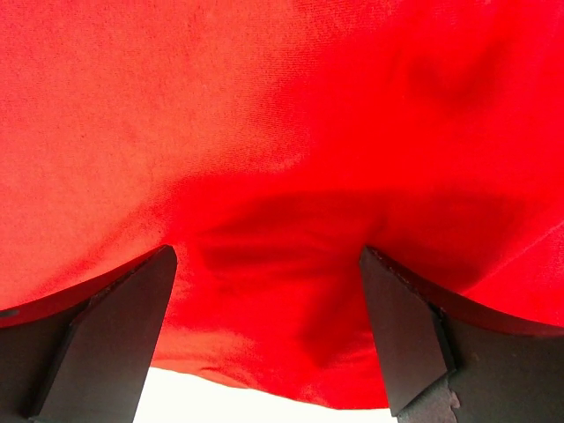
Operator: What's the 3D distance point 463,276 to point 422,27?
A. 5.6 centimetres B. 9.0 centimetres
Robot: B
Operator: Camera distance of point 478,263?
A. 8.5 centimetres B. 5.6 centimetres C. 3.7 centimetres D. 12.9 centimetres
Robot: D
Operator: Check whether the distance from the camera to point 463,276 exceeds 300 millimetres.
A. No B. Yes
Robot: A
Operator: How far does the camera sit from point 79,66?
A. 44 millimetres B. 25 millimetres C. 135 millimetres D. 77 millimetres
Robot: C
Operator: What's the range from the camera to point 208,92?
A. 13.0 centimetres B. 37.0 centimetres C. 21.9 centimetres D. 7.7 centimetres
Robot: A
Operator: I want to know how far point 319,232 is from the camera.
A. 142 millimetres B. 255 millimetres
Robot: A
